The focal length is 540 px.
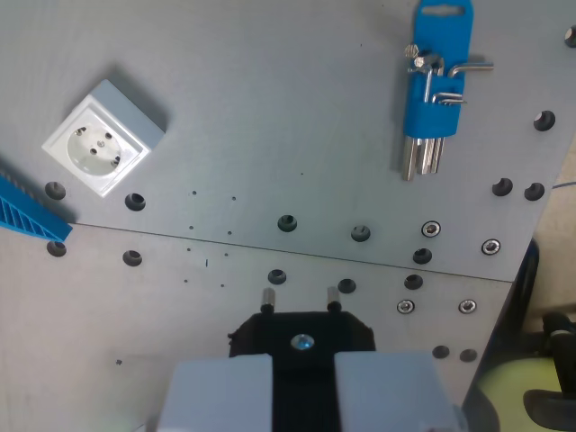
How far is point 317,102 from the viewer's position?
17.97 inches

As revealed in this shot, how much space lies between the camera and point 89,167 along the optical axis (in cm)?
43.5

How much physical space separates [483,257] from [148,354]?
0.348 m

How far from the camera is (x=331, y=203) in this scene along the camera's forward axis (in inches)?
19.64

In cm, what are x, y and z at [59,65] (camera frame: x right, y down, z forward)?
(-17.8, -12.5, 44.3)

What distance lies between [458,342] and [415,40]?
309mm

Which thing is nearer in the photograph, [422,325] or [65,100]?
[65,100]

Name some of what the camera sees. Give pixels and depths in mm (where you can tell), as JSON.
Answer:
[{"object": "blue hex-key holder", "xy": [435, 76], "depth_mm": 428}, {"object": "white socket", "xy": [103, 137], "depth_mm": 436}, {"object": "grey table", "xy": [271, 108], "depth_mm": 459}, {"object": "black plug", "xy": [301, 335]}]

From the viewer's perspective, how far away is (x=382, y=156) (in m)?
0.478

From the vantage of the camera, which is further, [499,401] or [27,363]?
[499,401]

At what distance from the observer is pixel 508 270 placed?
0.531 meters

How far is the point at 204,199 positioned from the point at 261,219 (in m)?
0.054

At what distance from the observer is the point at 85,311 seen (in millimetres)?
552

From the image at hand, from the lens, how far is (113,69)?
0.445m

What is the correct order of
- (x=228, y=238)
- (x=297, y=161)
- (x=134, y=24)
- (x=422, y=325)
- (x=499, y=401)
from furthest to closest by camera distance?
(x=499, y=401) > (x=422, y=325) > (x=228, y=238) > (x=297, y=161) > (x=134, y=24)

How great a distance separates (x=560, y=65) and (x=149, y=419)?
523mm

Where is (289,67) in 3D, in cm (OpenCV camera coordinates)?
(0.3, -12.4, 44.3)

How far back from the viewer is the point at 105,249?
0.520 m
